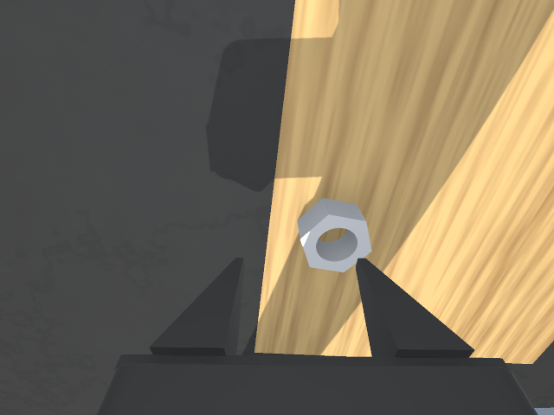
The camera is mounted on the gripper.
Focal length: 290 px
At what distance from the camera does the nut at <338, 248> appear in meters? -> Somewhere near 0.183 metres.
Is the surface at <184, 145> more distant from the camera than 0.35 metres? Return a boolean. -> False
Find the depth of the surface at <20, 166>. Give it in meters. -> Roughly 0.160 metres.
Based on this photo, what's the distance between the nut at <338, 248> and the surface at <479, 21> in meters? -> 0.135 metres or so.
